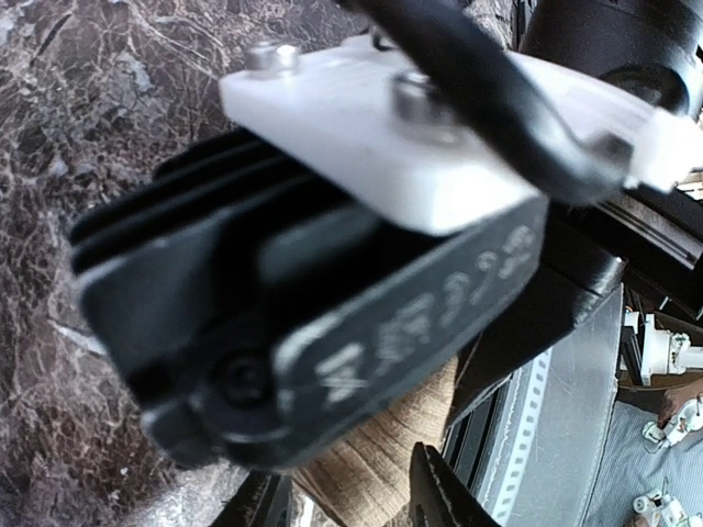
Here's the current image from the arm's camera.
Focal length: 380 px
The tan-brown ribbed fabric sock at pixel <357, 480> has a depth from the camera of 9.8cm.
In the tool frame, the up-or-down offset from the tool line to the tan-brown ribbed fabric sock at pixel <357, 480> is 1.1cm down.
Measured sideways from the fingers, the position of the tan-brown ribbed fabric sock at pixel <357, 480> is 0.2cm to the right.
